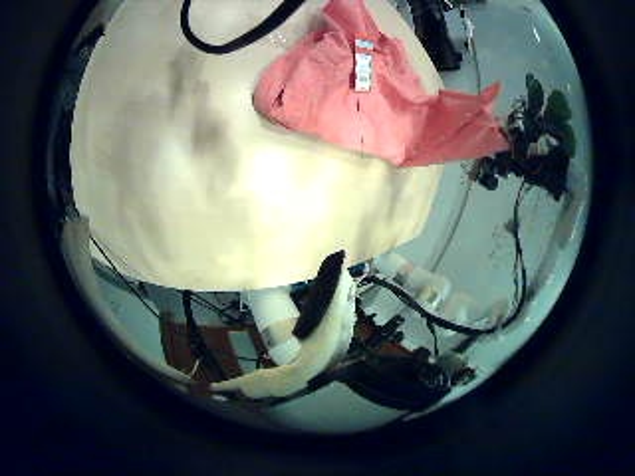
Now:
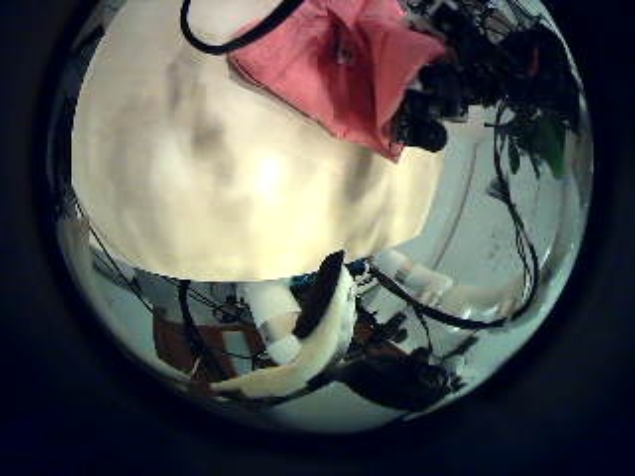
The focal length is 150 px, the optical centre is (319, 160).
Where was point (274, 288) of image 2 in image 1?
[276, 294]
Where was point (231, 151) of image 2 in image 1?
[225, 171]
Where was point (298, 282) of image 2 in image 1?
[299, 287]
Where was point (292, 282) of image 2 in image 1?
[293, 288]
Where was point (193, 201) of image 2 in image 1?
[193, 219]
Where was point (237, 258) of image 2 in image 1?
[238, 269]
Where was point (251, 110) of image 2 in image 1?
[243, 128]
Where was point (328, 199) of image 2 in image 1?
[326, 210]
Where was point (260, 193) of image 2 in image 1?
[258, 209]
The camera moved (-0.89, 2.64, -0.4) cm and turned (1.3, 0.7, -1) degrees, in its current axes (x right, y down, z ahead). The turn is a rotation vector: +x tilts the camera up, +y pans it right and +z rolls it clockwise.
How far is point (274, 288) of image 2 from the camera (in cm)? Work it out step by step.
In image 1: (276, 294)
Lens distortion: too large to triangulate
Estimated depth ≈ 23.1 cm
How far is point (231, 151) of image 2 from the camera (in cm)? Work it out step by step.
In image 1: (225, 171)
Lens distortion: too large to triangulate
Estimated depth ≈ 17.0 cm
